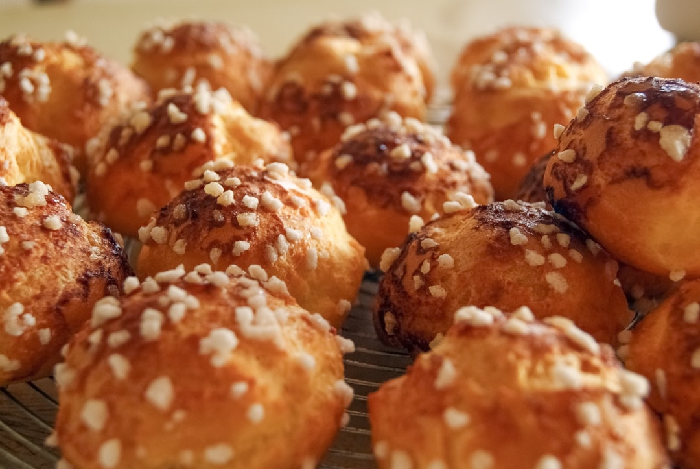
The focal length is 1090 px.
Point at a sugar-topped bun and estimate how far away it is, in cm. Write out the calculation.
Pixel: (200, 377)
Endpoints: (58, 383), (341, 371)
Size in pixels = √((341 − 58)² + (383 − 371)²) = 283 px
Physical size ≈ 4.8 cm
Distance = focal length × physical size ÷ size in pixels = 1090 × 4.8 ÷ 283 = 18.5 cm
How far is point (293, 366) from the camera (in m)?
0.189
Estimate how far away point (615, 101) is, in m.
0.208
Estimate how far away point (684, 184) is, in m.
0.197
